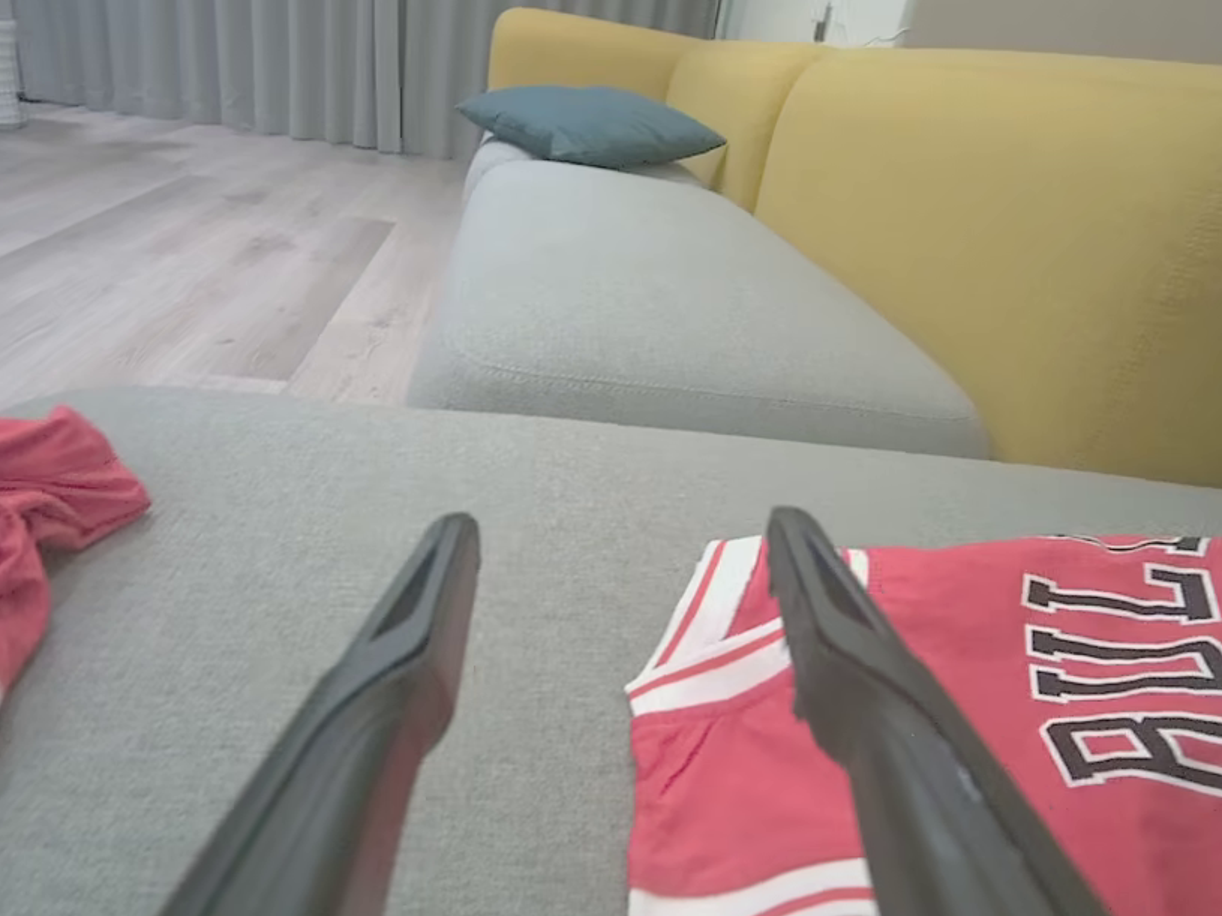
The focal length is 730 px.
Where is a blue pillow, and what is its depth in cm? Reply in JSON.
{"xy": [608, 128], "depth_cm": 160.3}
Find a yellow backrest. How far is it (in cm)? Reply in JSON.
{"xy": [1147, 237], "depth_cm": 61.3}
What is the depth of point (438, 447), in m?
0.405
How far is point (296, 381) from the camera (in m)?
1.249
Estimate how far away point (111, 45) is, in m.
3.087
